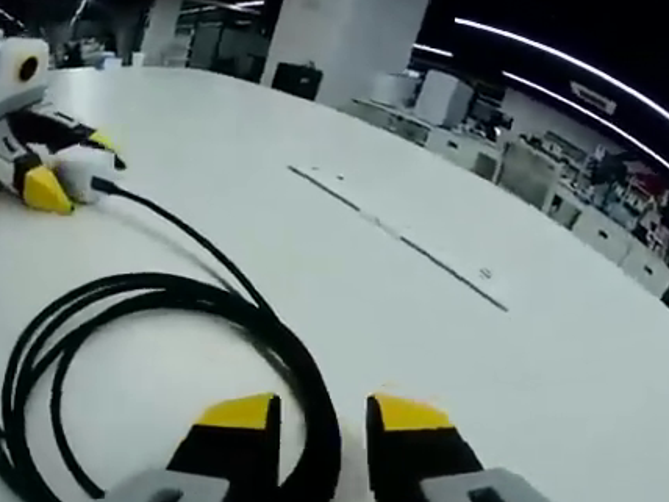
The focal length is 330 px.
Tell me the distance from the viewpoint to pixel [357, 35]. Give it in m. 2.570 meters
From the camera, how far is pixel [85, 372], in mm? 108 millimeters
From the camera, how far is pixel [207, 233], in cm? 23.1 centimeters
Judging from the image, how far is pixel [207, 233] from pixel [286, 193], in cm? 12.4 centimeters
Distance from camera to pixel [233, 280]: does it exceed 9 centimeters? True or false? true
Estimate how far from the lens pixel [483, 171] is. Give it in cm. 199.9 centimeters
